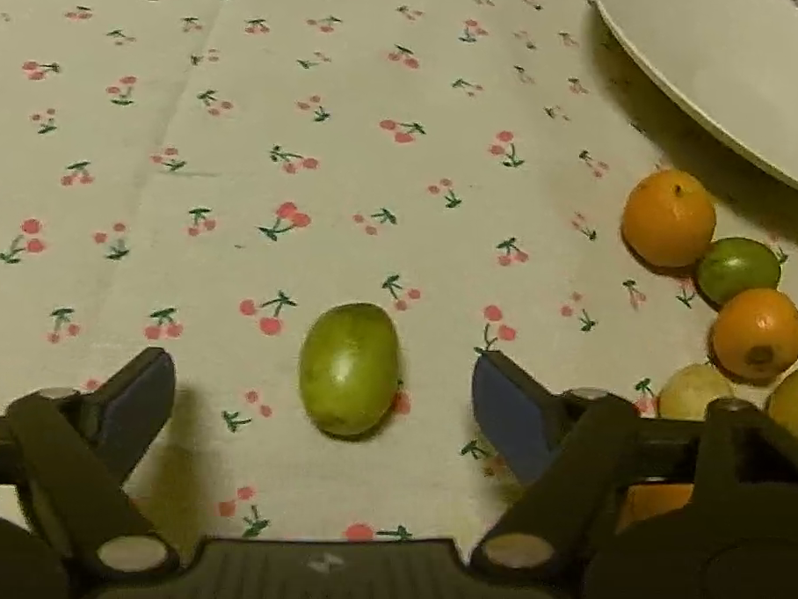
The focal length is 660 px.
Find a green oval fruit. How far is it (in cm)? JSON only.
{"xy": [348, 368], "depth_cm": 16.1}
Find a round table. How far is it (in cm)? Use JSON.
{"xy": [156, 109], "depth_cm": 24.2}
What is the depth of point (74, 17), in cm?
27.7
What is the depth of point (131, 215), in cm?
20.8
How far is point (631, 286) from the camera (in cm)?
21.2
